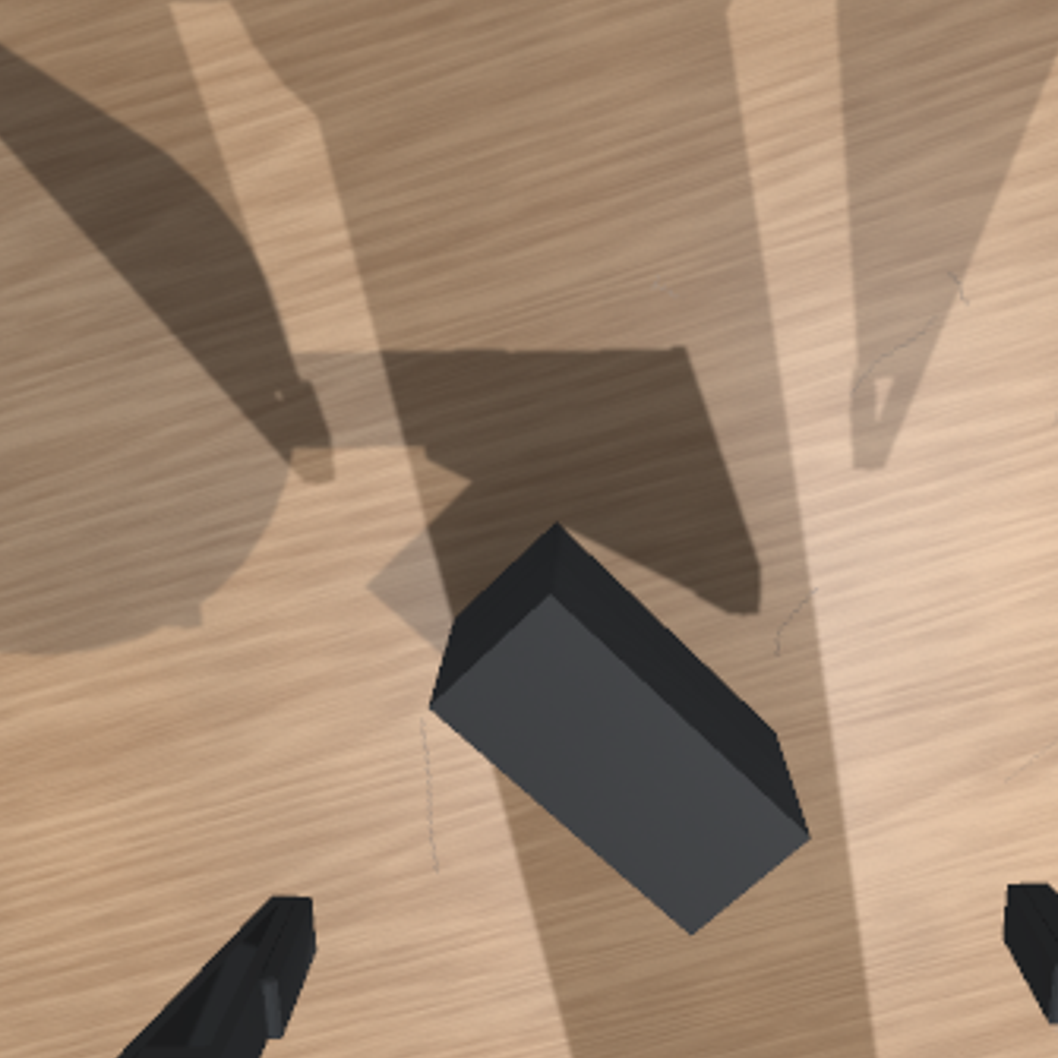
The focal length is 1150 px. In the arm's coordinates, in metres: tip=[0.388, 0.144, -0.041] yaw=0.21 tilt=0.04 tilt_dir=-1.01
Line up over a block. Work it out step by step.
Block: pixel (620, 731)
Where the gripper would land: (645, 758)
Gap right in the picture: about -0.004 m
Gap up in the picture: about 0.006 m
Picture right, in the arm's axes = (cos(yaw), sin(yaw)) = (cos(0.21), sin(0.21)) = (0.978, 0.208)
Picture up, in the arm's axes = (-sin(yaw), cos(yaw)) = (-0.208, 0.978)
Move = gap right * picture right + gap up * picture up = -0.004 * (0.978, 0.208) + 0.006 * (-0.208, 0.978) = (-0.005, 0.005) m
Target = tip + move = (0.388, 0.144) + (-0.005, 0.005) = (0.383, 0.149) m
Distance to move = sqrt((-0.005)^2 + 0.005^2) = 0.007 m
Already lined up (within 0.02 m)? 0.007 < 0.02, so yes
